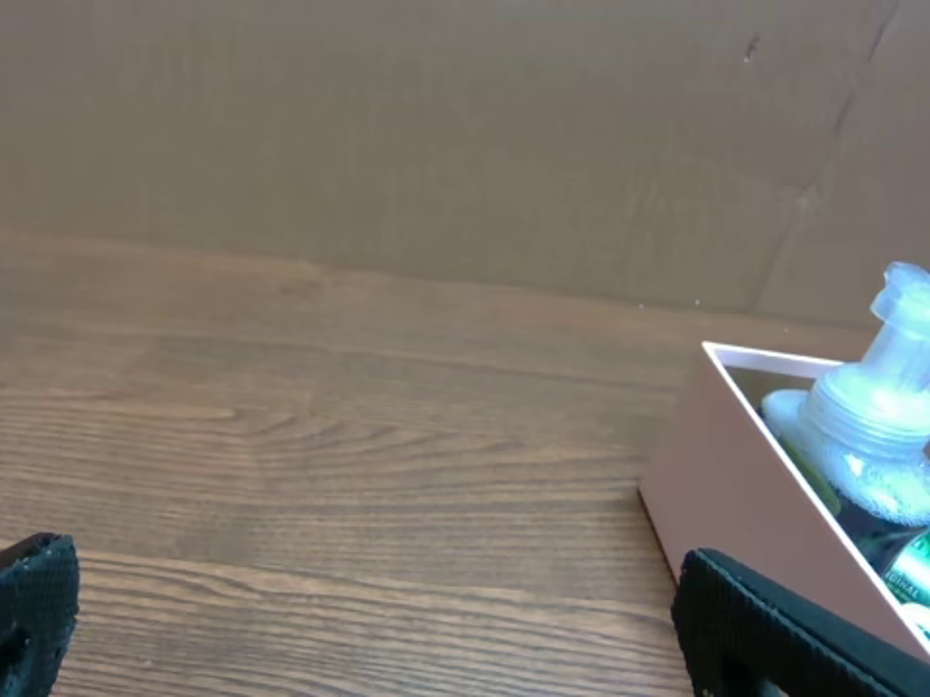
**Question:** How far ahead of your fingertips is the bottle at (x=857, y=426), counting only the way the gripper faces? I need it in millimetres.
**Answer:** Around 137 millimetres to go.

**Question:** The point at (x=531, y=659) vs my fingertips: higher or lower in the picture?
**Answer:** In the picture, the point at (x=531, y=659) appears lower than the fingertips.

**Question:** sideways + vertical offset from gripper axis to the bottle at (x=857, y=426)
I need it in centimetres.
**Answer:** It's 19.1 centimetres right and 6.3 centimetres down in the gripper's frame.

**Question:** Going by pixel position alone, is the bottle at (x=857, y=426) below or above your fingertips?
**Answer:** In the picture, the bottle at (x=857, y=426) is above the fingertips.

